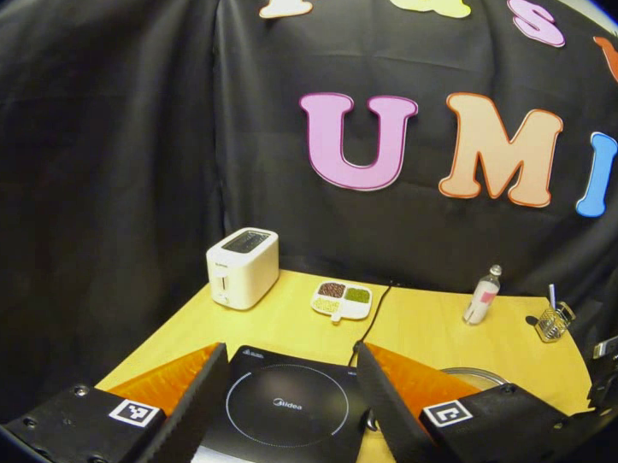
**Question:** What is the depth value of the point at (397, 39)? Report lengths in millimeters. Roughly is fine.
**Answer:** 526 millimeters.

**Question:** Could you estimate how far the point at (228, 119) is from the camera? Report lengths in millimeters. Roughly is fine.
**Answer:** 751 millimeters.

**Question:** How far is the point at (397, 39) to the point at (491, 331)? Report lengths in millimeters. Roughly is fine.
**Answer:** 922 millimeters.

